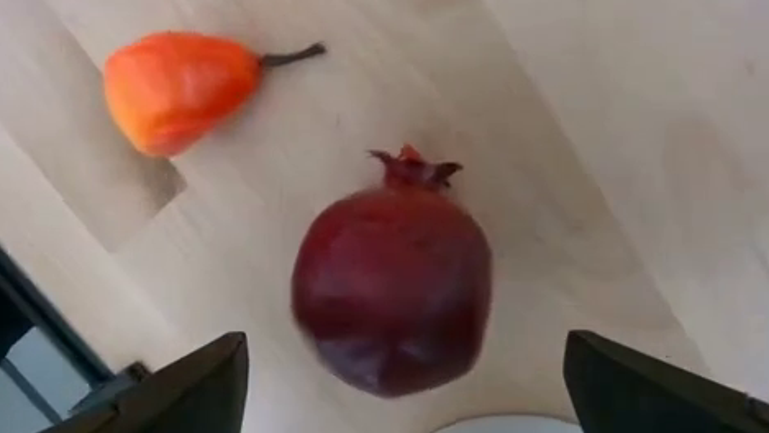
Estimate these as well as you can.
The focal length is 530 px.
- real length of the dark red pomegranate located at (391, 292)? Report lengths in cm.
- 5.6 centimeters.
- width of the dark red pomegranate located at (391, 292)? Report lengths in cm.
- I'd say 3.9 centimeters.
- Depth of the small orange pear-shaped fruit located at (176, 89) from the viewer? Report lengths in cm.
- It's about 11.4 centimeters away.
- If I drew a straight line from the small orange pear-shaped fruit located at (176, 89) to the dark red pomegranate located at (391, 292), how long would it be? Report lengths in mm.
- They're about 65 millimeters apart.
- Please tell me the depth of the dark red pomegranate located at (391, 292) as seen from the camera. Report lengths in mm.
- Maybe 98 millimeters.
